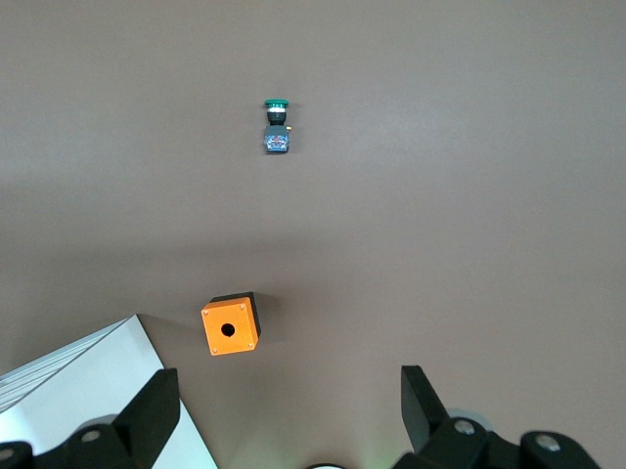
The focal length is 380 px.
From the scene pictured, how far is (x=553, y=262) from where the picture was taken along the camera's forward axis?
2.036 ft

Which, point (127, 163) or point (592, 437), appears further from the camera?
point (592, 437)

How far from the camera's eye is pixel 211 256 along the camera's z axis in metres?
0.641

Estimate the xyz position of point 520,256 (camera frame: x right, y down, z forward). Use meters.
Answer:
(0.339, 0.034, 0.621)

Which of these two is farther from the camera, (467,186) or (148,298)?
(148,298)

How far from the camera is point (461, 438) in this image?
10.0cm

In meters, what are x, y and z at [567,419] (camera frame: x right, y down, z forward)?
(0.448, 0.326, 0.664)

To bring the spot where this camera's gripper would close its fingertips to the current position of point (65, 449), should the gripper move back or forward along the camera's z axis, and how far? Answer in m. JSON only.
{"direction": "back", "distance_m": 0.064}

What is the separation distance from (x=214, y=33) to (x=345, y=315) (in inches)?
19.72

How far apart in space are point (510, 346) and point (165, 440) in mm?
654

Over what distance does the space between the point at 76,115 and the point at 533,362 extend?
2.865 feet

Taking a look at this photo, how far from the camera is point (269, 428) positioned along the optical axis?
689 mm

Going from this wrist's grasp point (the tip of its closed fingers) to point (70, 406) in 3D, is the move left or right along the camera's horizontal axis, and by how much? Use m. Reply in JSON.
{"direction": "left", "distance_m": 0.287}

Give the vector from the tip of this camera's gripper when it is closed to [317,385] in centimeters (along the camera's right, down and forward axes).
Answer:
(1.5, 20.6, 50.8)

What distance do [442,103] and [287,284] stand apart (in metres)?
0.385

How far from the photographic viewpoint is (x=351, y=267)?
2.083 feet

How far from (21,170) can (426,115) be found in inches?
26.56

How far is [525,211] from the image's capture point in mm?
609

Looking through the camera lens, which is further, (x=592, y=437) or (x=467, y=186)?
(x=592, y=437)

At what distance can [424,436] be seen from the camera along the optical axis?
117 mm

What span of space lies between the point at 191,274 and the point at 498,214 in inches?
20.49

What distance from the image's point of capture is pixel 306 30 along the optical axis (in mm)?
579

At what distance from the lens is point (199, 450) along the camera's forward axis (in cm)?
67.0

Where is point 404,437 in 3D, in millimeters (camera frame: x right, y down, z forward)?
(162, 366, 682)

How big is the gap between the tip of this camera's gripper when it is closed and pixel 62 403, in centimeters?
43.1
